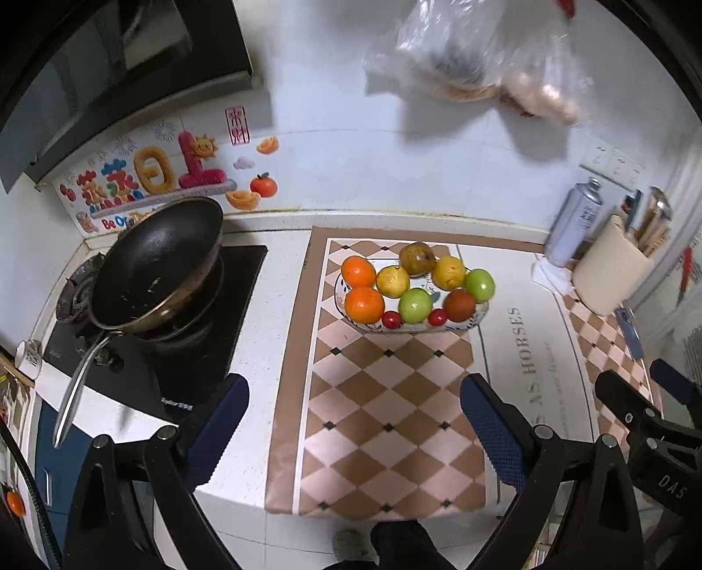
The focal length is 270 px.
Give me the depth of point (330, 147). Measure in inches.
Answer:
17.5 in.
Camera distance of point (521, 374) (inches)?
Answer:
14.8 in.
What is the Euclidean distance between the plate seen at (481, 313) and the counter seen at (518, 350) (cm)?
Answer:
10.0 cm.
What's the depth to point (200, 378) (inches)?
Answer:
14.8 in.
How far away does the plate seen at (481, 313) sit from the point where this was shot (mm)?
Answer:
424 mm.
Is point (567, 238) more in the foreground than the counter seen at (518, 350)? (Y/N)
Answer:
N.
